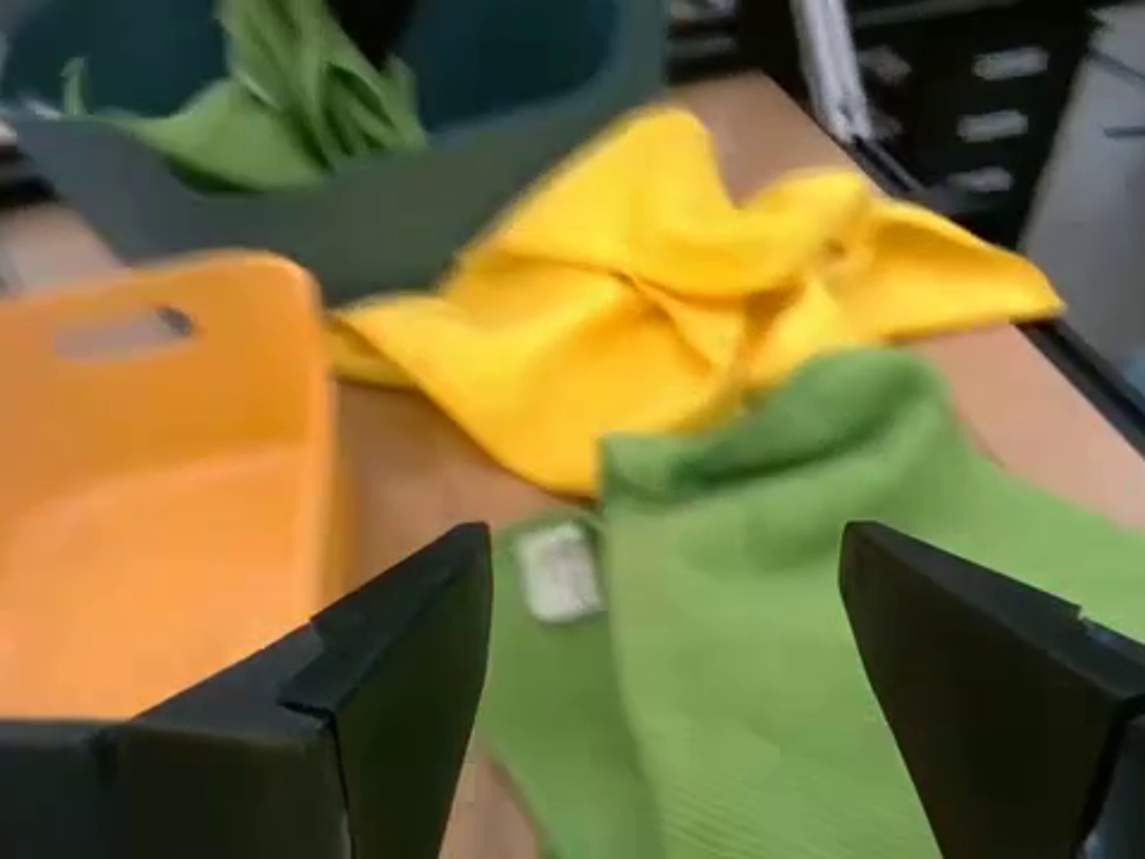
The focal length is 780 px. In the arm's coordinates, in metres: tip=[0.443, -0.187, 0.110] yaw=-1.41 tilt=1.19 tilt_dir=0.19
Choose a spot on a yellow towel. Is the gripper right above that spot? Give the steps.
Yellow towel: pixel (640, 301)
Spot straight below the gripper: (670, 764)
Error right in the picture ≈ 0.001 m
Error up in the picture ≈ 0.188 m
Picture right, in the arm's axes = (cos(yaw), sin(yaw)) = (cos(-1.41), sin(-1.41)) = (0.160, -0.987)
Picture up, in the arm's axes = (-sin(yaw), cos(yaw)) = (0.987, 0.160)
Move = error right * picture right + error up * picture up = 0.001 * (0.160, -0.987) + 0.188 * (0.987, 0.160) = (0.186, 0.029) m
New position = tip + move = (0.443, -0.187) + (0.186, 0.029) = (0.629, -0.158) m
Length of the move = sqrt(0.186^2 + 0.029^2) = 0.188 m
Lined up (within 0.02 m)? 0.188 >= 0.02, so no
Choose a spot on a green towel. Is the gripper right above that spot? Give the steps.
Green towel: pixel (681, 705)
Spot straight below the gripper: (670, 764)
Error right in the picture ≈ 0.003 m
Error up in the picture ≈ 0.012 m
Picture right, in the arm's axes = (cos(yaw), sin(yaw)) = (cos(-1.41), sin(-1.41)) = (0.160, -0.987)
Picture up, in the arm's axes = (-sin(yaw), cos(yaw)) = (0.987, 0.160)
Move = error right * picture right + error up * picture up = 0.003 * (0.160, -0.987) + 0.012 * (0.987, 0.160) = (0.012, -0.001) m
New position = tip + move = (0.443, -0.187) + (0.012, -0.001) = (0.455, -0.188) m
Length of the move = sqrt(0.012^2 + (-0.001)^2) = 0.012 m
Lined up (within 0.02 m)? 0.012 < 0.02, so yes
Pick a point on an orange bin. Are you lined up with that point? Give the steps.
Orange bin: pixel (77, 430)
Spot straight below the gripper: (670, 764)
Error right in the picture ≈ -0.200 m
Error up in the picture ≈ 0.135 m
Picture right, in the arm's axes = (cos(yaw), sin(yaw)) = (cos(-1.41), sin(-1.41)) = (0.160, -0.987)
Picture up, in the arm's axes = (-sin(yaw), cos(yaw)) = (0.987, 0.160)
Move = error right * picture right + error up * picture up = -0.200 * (0.160, -0.987) + 0.135 * (0.987, 0.160) = (0.101, 0.219) m
New position = tip + move = (0.443, -0.187) + (0.101, 0.219) = (0.544, 0.032) m
Length of the move = sqrt(0.101^2 + 0.219^2) = 0.241 m
Lined up (within 0.02 m)? 0.241 >= 0.02, so no
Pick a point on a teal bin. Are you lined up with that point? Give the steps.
Teal bin: pixel (533, 68)
Spot straight below the gripper: (670, 764)
Error right in the picture ≈ -0.050 m
Error up in the picture ≈ 0.407 m
Picture right, in the arm's axes = (cos(yaw), sin(yaw)) = (cos(-1.41), sin(-1.41)) = (0.160, -0.987)
Picture up, in the arm's axes = (-sin(yaw), cos(yaw)) = (0.987, 0.160)
Move = error right * picture right + error up * picture up = -0.050 * (0.160, -0.987) + 0.407 * (0.987, 0.160) = (0.394, 0.114) m
New position = tip + move = (0.443, -0.187) + (0.394, 0.114) = (0.837, -0.073) m
Length of the move = sqrt(0.394^2 + 0.114^2) = 0.410 m
Lined up (within 0.02 m)? 0.410 >= 0.02, so no
